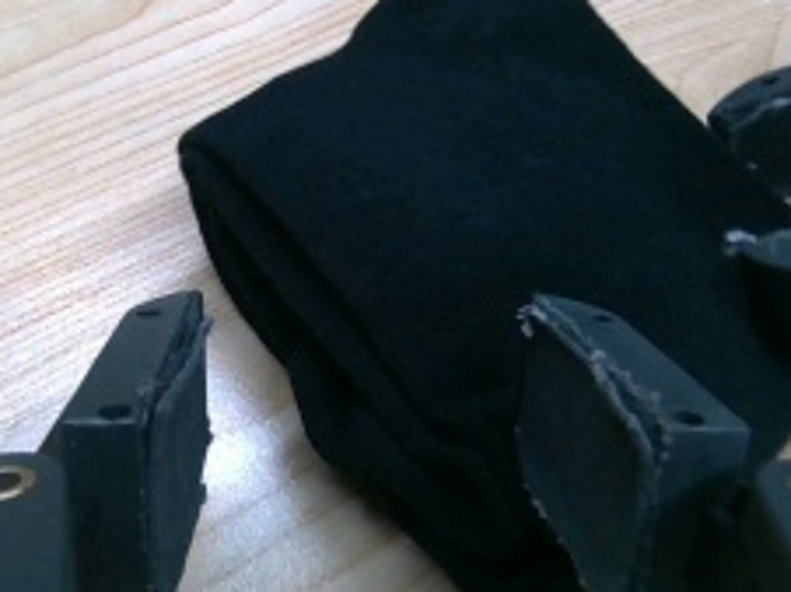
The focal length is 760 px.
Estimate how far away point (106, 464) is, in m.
0.066
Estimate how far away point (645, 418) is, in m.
0.070
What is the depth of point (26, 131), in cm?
16.1
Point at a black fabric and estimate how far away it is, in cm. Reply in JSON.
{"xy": [467, 166], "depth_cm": 11.0}
